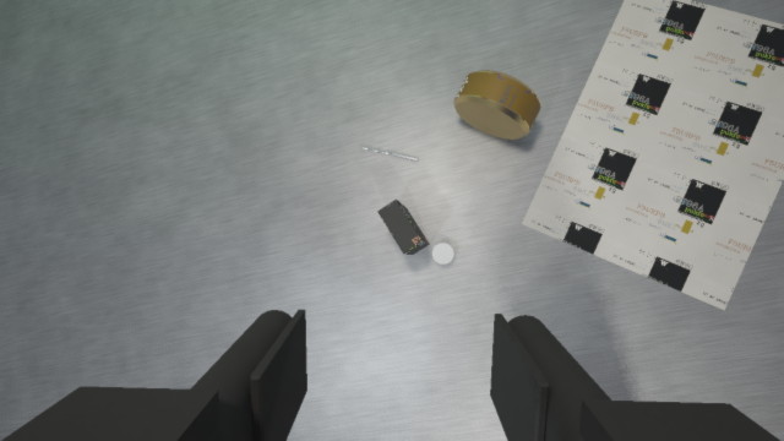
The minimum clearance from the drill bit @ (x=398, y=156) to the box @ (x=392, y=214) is 2.2 inches.
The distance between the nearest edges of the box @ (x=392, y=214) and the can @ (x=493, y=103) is 4.6 inches.
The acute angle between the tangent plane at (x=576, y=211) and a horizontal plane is 0 degrees.
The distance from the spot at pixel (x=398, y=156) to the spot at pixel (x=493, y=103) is 5.2 inches.
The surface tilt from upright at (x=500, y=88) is 89 degrees.
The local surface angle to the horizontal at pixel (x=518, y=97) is 28 degrees.
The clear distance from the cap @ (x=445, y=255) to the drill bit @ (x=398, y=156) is 4.0 inches.
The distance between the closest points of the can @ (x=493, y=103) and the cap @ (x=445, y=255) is 5.3 inches.
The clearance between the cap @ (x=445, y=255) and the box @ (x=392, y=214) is 0.3 inches.
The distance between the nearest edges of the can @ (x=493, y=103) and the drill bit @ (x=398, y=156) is 2.6 inches.
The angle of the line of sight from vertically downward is 13 degrees.
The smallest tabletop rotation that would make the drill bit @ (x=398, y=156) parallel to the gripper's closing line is 15 degrees.
